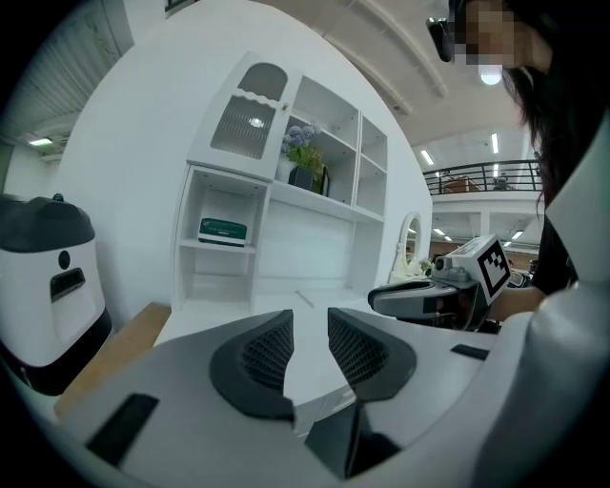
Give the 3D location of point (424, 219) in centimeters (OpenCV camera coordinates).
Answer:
(169.5, -32.1, 171.8)

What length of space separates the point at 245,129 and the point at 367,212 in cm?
67.3

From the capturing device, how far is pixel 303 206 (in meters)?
0.789

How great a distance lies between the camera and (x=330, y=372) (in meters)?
0.301

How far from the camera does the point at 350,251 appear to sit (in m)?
1.024

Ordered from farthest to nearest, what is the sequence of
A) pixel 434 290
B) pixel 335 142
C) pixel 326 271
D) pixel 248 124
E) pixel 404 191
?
pixel 404 191
pixel 326 271
pixel 335 142
pixel 248 124
pixel 434 290

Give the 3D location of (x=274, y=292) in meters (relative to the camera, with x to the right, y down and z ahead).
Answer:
(-0.180, 0.278, 0.763)

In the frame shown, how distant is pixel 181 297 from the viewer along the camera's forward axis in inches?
15.87

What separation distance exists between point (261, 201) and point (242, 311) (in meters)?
0.440

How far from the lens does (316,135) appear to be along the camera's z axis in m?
0.592

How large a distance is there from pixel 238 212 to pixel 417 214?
1836 mm

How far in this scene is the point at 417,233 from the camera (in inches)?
61.41

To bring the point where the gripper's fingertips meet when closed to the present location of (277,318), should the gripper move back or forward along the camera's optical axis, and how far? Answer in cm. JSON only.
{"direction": "back", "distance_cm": 2.2}

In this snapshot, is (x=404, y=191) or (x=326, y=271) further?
(x=404, y=191)

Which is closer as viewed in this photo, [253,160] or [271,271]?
[253,160]

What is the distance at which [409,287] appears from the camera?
0.629ft

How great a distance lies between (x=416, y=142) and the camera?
331.0 cm

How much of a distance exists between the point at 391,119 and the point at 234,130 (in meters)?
1.834

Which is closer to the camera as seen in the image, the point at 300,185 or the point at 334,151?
the point at 300,185

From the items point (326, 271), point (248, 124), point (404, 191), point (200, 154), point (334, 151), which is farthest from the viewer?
point (404, 191)

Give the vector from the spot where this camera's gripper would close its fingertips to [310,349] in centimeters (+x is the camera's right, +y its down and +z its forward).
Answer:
(0.4, 27.9, 27.5)

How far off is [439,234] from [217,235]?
6884 mm

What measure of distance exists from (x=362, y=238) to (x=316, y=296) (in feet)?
1.622

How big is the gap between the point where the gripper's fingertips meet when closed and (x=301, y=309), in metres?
0.586

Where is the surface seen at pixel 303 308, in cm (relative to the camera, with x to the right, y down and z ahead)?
(-1.4, 31.5, 64.7)

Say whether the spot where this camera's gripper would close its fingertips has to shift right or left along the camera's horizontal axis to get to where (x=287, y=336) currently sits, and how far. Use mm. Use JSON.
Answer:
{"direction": "left", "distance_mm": 21}

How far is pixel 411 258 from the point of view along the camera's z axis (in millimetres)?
1576
